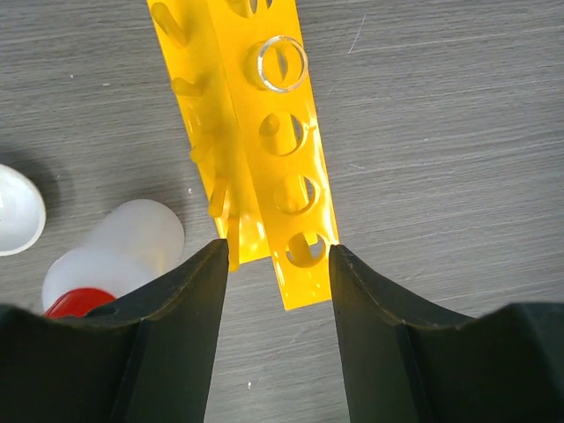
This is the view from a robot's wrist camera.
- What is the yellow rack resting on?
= The yellow rack is resting on a grey, wood-grained surface.
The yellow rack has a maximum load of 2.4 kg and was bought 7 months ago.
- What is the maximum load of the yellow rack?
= 2.4 kg
- Depth reading at the spot at pixel x=150, y=390? (in centimeters) Leave out the unit.
= 6.8
- depth from camera for the spot at pixel x=530, y=268
(in centimeters) Leave out the unit.
= 32.7
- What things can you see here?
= A yellow rack, a translucent container with a red part, a white round object, and black gripper fingers
- does the bottle at pixel x=115, y=251 sit further than 10 cm away from the lens
(Y/N)
= Y.
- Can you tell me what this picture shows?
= A black two-fingered gripper is over a grey wood-grained surface that holds a yellow rack with round holes, a translucent white container with a red part, and a white round object.
